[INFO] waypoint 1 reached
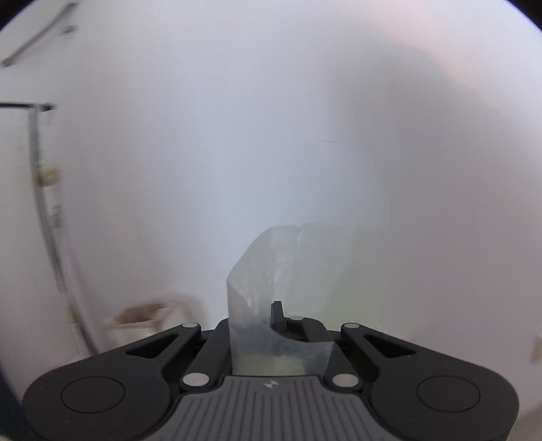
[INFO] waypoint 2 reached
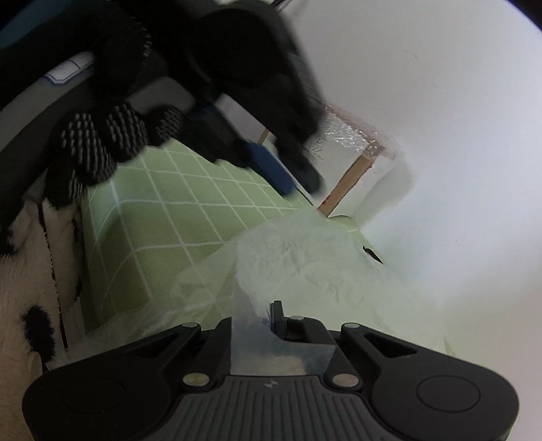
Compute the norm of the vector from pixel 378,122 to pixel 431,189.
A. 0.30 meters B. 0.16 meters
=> B
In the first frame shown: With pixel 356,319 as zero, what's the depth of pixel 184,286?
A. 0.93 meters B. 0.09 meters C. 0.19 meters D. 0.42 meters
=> B
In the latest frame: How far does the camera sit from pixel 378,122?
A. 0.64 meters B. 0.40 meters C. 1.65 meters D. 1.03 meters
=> B
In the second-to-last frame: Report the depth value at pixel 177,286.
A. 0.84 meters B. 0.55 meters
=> B
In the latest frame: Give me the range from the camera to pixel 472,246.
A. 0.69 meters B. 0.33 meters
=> B
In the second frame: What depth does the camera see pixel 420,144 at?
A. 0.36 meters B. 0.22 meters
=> A
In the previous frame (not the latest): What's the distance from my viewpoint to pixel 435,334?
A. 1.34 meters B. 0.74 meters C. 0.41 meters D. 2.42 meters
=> C
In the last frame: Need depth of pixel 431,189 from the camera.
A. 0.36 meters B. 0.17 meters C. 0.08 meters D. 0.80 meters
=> A
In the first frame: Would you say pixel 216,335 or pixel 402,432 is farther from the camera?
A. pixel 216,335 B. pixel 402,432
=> A
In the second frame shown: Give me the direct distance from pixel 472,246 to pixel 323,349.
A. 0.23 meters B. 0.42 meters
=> B
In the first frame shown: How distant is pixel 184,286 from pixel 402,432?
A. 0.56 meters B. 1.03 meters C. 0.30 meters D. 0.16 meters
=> A
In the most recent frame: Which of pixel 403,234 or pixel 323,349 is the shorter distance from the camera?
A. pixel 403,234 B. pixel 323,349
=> B
